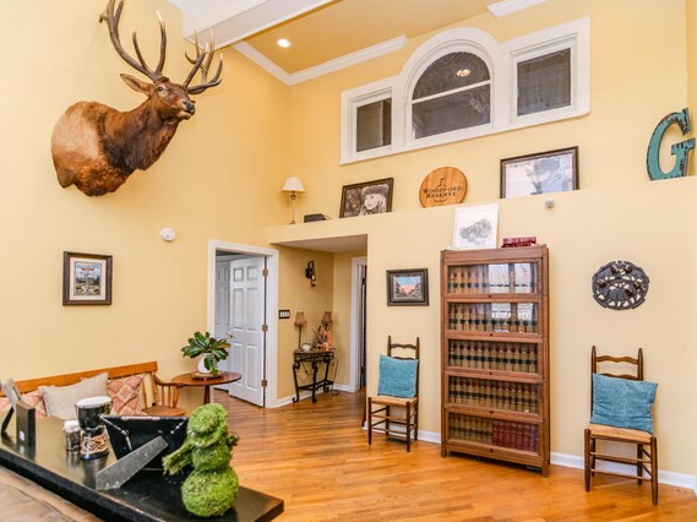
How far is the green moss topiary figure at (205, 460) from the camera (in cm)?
115.5
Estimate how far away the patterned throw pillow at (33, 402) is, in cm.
310.5
